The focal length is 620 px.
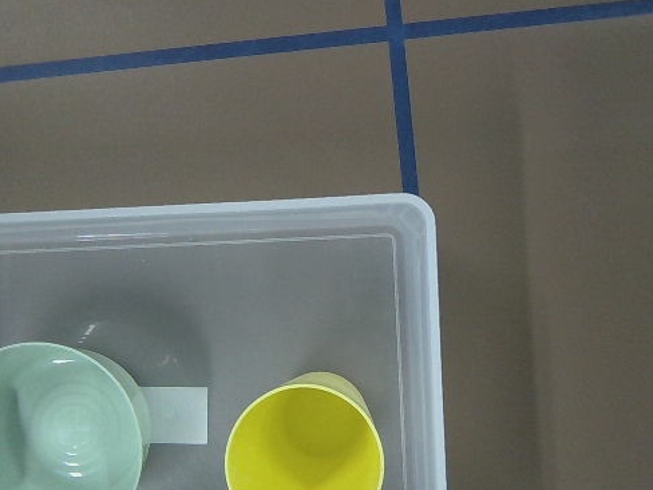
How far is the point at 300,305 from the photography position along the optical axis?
38.6 cm

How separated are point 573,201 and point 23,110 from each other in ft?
1.148

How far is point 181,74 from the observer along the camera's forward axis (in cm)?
39.5

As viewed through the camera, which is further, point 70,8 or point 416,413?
point 70,8

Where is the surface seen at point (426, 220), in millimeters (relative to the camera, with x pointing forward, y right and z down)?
(282, 46, -11)

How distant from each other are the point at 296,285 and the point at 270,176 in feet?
0.230

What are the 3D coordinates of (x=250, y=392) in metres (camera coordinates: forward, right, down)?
(0.388, -0.046, 0.091)

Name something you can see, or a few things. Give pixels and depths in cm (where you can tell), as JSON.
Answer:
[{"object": "white label", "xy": [178, 415], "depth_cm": 39.1}, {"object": "cup", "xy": [304, 461], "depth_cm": 36.9}, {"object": "bowl", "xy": [40, 443], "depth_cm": 38.9}, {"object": "box", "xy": [420, 309]}]

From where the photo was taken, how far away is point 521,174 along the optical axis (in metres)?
0.378

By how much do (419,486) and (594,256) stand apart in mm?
175

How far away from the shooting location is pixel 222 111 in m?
0.393

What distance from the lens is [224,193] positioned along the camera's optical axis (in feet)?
1.290

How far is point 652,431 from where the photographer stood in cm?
37.0

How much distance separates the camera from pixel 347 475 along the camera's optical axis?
0.350 metres

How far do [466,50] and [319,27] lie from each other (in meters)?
0.093

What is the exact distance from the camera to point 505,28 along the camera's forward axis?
14.94 inches
